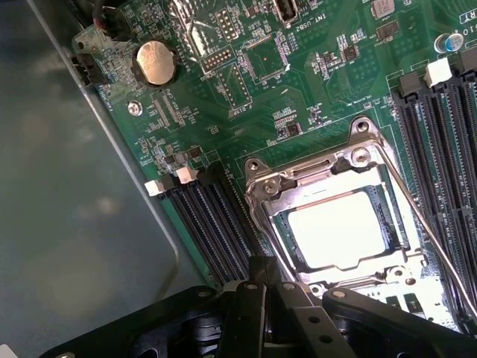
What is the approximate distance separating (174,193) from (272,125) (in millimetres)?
63

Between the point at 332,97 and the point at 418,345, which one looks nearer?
the point at 418,345

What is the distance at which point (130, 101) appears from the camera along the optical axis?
15.5 centimetres

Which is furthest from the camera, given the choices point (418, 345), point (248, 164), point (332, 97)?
point (248, 164)

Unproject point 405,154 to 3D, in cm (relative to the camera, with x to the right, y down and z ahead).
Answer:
(7.8, -1.3, 13.6)

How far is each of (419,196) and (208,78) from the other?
0.116 metres

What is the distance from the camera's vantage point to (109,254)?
0.134 m

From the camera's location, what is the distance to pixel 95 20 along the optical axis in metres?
0.117

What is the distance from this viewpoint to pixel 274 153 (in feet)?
0.492

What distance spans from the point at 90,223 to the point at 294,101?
0.109 meters

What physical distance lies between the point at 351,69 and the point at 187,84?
77mm

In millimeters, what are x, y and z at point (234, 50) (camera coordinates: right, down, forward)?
(-2, -61, 134)

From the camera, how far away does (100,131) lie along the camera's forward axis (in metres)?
0.154

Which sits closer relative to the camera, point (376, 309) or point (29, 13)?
point (376, 309)

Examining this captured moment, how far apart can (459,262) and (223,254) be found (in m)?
0.127

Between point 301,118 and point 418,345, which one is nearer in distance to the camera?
point 418,345

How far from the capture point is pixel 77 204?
0.127m

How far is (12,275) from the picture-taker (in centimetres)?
9.5

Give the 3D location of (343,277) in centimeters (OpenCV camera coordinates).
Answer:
(6.0, 5.4, 16.4)

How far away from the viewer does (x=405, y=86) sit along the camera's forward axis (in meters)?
0.110

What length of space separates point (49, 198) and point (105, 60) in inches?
3.02

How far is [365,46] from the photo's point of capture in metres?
0.123

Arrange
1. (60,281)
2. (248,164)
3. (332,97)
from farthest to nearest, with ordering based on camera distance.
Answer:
(248,164), (332,97), (60,281)
